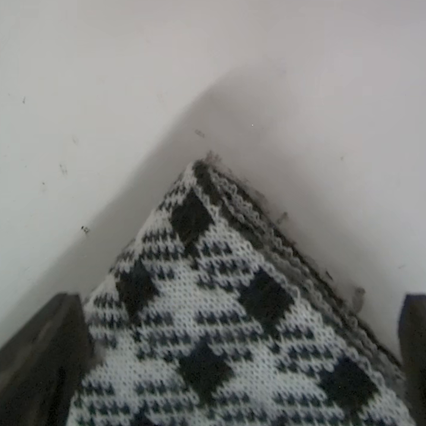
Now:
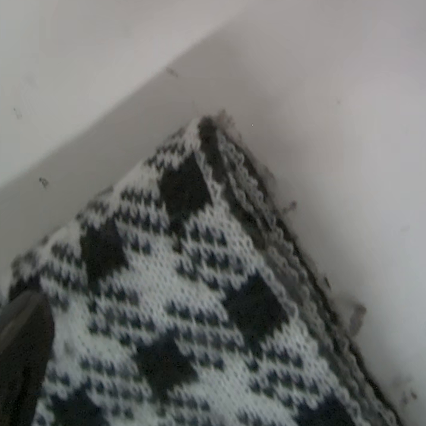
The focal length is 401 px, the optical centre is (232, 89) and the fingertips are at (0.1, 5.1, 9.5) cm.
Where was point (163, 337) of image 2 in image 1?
[198, 345]
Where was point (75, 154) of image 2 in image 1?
[112, 205]
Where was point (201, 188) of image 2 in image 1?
[203, 213]
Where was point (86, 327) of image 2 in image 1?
[134, 355]
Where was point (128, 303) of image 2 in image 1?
[164, 325]
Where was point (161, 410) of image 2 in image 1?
[210, 413]
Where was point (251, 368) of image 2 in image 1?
[273, 351]
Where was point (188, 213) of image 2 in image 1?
[196, 236]
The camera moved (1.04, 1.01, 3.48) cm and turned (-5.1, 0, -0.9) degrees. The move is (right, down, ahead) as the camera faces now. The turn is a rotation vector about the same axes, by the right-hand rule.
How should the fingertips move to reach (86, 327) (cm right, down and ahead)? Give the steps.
Match in image 1: (134, 355)
Lens distortion: small
Corrected for the turn = (134, 355) rotated by (5.1, 0, 0.9) degrees = (135, 305)
Shift in x = 135 - 86 = 49 px
Pixels from centre = 135 - 232 = -97 px
Depth = (focal length · move right - pixels from centre · move ahead) / shift = (401 · 1.04 - (-97) · 3.48) / 49 = (417.04 - (-337.56)) / 49 = 754.6 / 49 = 15.4 cm
Right of the camera ≈ -5.6 cm
Down from the camera ≈ 8.6 cm
From the fingertips = (right, down, depth) - fingertips = (-5.6, 8.6, 15.4) - (0.1, 5.1, 9.5) = (-5.7, 3.5, 5.9) cm
Between the fingers? no
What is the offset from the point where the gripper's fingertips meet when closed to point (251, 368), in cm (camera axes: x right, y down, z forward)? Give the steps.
Match in image 1: (273, 351)
Lens distortion: small, but non-square pixels can throw off triangulation
Depth by eye ≈ 13.5 cm
Right of the camera ≈ 0.6 cm
Down from the camera ≈ 8.8 cm
From the fingertips = (right, down, depth) - fingertips = (0.6, 8.8, 13.5) - (0.1, 5.1, 9.5) = (0.5, 3.7, 4.0) cm
Between the fingers? no
